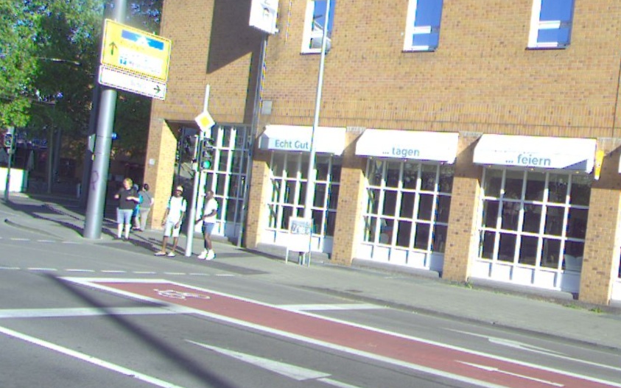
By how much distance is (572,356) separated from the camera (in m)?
10.6

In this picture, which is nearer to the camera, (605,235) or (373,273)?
(605,235)

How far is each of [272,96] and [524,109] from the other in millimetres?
8805

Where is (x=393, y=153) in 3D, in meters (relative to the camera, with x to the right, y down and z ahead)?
(2.32, -1.09, 20.13)

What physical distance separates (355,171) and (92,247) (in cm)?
747

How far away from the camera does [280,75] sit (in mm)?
23800

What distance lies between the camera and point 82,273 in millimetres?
14147

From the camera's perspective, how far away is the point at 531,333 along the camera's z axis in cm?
1249

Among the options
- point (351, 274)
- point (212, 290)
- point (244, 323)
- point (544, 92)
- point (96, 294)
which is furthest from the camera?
point (351, 274)

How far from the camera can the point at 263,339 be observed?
9.11 metres

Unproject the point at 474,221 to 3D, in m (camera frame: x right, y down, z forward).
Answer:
(4.30, 0.69, 18.75)

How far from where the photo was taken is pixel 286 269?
19.3 m

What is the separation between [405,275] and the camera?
65.5 ft

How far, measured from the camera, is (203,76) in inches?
1037

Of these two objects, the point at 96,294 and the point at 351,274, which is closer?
the point at 96,294

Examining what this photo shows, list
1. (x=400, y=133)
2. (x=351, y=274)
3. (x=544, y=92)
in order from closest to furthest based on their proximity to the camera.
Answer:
(x=544, y=92) → (x=351, y=274) → (x=400, y=133)

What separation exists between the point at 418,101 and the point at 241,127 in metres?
7.24

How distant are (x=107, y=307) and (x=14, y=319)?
5.78ft

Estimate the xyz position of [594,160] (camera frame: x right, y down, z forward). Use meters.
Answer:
(6.81, -0.79, 16.68)

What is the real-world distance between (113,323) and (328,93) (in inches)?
567

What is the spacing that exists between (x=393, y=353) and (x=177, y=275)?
758cm

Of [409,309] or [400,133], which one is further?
[400,133]

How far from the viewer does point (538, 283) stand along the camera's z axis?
692 inches
